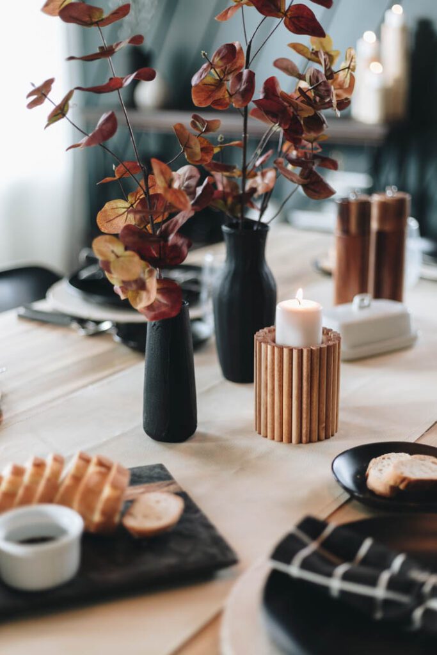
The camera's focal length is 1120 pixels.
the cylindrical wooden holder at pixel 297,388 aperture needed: 10 centimetres
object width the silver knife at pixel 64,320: 2 centimetres
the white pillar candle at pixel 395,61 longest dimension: 27 centimetres
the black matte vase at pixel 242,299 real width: 8 centimetres
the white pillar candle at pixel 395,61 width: 6 centimetres
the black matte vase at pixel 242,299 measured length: 20 centimetres
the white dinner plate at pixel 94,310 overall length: 23 centimetres
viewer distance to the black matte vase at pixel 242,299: 141 centimetres
